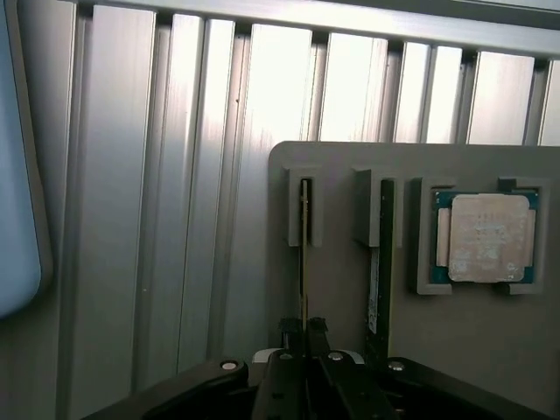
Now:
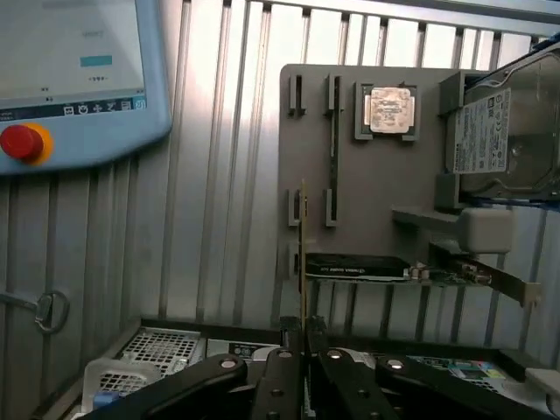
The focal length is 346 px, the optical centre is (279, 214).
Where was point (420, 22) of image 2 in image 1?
[537, 56]
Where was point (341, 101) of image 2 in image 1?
[396, 231]
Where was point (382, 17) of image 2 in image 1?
[466, 49]
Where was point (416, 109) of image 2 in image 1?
[539, 233]
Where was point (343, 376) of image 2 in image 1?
on the gripper
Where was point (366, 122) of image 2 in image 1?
[439, 262]
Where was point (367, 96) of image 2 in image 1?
[444, 211]
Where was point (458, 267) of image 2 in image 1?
out of view
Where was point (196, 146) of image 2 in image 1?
[107, 297]
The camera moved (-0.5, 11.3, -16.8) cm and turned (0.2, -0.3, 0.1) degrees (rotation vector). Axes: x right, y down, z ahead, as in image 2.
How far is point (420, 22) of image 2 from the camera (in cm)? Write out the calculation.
Match in image 1: (537, 56)
Lens distortion: small
With the camera's turn undone = (537, 56) rotated by (-0.2, 0.3, -0.1) degrees = (539, 56)
Disparity in x = 539 - 420 = 119 px
Pixels from centre = 539 - 279 = 260 px
Depth = (focal length * move right - pixels from centre * move ahead) / disparity = (346 * (-0.5) - 260 * (-16.8)) / 119 = (-173 - (-4368)) / 119 = 4195 / 119 = 35.3 cm
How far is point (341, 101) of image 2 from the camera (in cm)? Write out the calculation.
Match in image 1: (396, 231)
Lens distortion: small
With the camera's turn undone = (396, 231) rotated by (-0.2, 0.3, -0.1) degrees = (398, 232)
Disparity in y = 232 - 101 = 131 px
Pixels from centre = 232 - 214 = 18 px
Depth = (focal length * move down - pixels from centre * move ahead) / disparity = (346 * 11.3 - 18 * (-16.8)) / 131 = (3909.8 - (-302.4)) / 131 = 4212.2 / 131 = 32.2 cm
